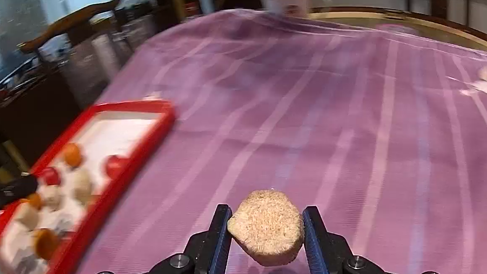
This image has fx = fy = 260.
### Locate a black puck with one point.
Black puck not found.

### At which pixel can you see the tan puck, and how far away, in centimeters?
(x=267, y=233), 10.3cm

